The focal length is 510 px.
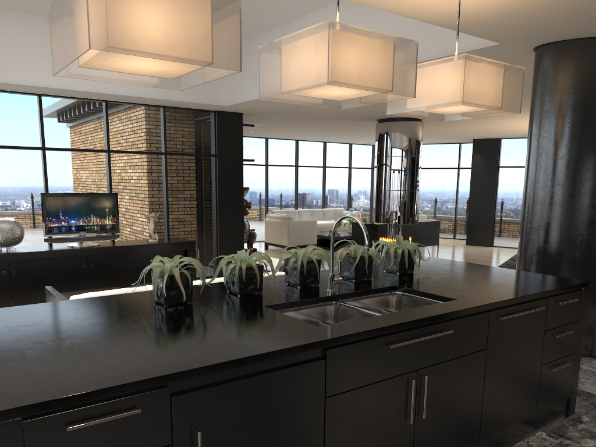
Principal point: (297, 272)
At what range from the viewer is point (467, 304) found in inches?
97.6

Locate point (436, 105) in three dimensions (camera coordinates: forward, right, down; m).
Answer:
(2.80, 0.75, -0.91)

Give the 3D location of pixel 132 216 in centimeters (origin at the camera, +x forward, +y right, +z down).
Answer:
(782, -251, -85)

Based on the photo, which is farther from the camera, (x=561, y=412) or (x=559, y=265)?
(x=559, y=265)

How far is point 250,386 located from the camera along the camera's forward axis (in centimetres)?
173

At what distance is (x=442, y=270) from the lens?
11.1 ft

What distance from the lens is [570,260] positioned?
4.19 meters

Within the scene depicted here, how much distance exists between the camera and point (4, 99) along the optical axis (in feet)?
21.7

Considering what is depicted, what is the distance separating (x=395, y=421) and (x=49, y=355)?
1393 mm

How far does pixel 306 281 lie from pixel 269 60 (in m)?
1.14

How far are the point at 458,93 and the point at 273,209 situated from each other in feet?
37.6

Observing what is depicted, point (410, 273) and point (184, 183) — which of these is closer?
point (410, 273)

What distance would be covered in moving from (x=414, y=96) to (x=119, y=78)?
52.9 inches

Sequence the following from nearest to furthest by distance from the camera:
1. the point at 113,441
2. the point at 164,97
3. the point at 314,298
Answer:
the point at 113,441
the point at 314,298
the point at 164,97

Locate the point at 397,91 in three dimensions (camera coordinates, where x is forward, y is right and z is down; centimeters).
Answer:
(239, 46, -84)

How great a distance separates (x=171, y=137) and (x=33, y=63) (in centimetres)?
221

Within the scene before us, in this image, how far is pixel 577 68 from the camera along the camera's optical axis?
396cm

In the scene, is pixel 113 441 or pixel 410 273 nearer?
pixel 113 441

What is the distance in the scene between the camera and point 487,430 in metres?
2.66

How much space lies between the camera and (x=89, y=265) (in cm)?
688

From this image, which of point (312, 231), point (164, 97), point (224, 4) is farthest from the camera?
point (312, 231)

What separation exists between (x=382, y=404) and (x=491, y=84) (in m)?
1.83

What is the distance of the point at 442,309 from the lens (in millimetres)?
2360
